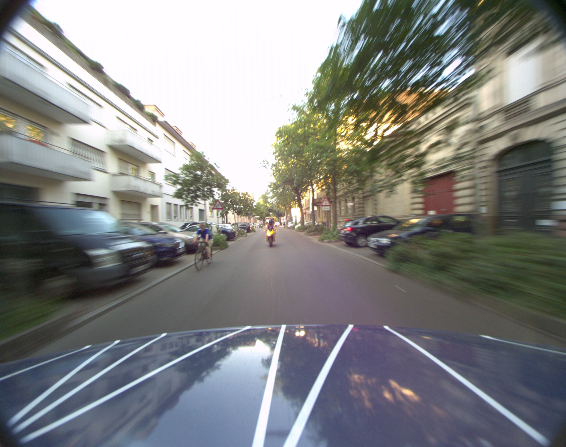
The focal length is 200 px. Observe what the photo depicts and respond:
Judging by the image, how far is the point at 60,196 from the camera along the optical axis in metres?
9.28

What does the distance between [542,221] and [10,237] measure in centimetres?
1587

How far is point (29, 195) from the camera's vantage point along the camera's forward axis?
847 cm

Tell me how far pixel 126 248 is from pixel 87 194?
30.0 feet

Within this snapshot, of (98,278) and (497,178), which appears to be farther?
(497,178)

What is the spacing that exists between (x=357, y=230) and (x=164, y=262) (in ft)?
28.0

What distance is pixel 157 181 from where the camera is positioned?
56.5 feet

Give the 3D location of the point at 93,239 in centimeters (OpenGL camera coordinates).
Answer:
(-436, -32, -455)

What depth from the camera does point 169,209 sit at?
19360mm

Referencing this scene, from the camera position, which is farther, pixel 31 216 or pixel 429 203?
pixel 429 203

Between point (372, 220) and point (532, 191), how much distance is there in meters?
5.99

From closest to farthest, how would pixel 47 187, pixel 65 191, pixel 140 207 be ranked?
pixel 47 187 < pixel 65 191 < pixel 140 207

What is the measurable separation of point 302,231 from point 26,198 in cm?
2334

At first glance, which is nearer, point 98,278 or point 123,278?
point 98,278

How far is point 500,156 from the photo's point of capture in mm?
8693

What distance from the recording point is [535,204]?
7769 millimetres

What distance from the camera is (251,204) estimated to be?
34.2 metres

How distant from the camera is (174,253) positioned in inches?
277

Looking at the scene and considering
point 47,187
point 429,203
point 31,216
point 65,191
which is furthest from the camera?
point 429,203

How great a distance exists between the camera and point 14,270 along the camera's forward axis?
371 cm

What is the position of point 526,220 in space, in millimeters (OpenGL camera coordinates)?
(9770, 199, -8010)

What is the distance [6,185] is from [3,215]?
6392 millimetres

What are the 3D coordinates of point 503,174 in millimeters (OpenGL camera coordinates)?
(9583, 2246, -8682)
